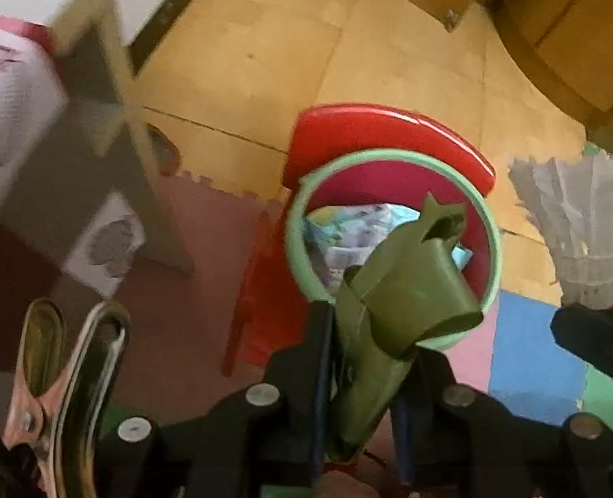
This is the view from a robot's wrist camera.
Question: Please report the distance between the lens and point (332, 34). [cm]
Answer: 114.1 cm.

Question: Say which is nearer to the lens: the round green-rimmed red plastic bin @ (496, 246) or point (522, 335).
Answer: The round green-rimmed red plastic bin @ (496, 246).

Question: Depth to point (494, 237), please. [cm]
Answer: 44.9 cm.

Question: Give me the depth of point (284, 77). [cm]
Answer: 106.2 cm.

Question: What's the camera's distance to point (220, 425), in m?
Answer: 0.074 m.

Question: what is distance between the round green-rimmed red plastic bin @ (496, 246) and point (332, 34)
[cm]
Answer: 96.1 cm.

